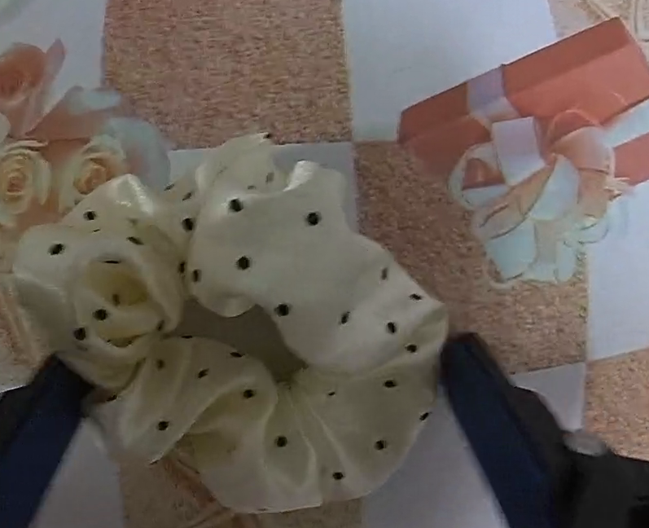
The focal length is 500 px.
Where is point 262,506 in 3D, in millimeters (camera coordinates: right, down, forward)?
(-13, 56, 106)

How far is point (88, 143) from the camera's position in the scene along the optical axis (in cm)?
11.9

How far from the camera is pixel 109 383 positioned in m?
0.098

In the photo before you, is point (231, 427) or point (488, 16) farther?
point (488, 16)

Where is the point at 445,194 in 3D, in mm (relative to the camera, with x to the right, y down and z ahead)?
(32, -17, 127)

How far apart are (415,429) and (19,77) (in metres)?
0.145

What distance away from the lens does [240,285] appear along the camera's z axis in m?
0.087

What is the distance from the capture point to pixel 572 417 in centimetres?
13.2

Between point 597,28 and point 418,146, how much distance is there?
0.077 meters

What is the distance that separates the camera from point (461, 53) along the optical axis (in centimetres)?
12.6

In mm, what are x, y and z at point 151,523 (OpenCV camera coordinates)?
(-46, 75, 123)

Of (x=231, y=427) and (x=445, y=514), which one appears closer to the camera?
(x=231, y=427)

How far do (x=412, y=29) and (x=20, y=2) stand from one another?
0.117 meters

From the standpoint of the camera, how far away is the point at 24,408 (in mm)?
77

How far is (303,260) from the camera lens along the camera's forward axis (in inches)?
3.56

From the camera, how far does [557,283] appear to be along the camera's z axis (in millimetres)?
130

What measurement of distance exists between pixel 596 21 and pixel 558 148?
48 mm

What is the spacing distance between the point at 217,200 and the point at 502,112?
86 mm

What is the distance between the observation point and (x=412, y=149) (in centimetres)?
12.6

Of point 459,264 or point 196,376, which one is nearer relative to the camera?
point 196,376

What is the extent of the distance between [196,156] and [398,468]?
99 millimetres
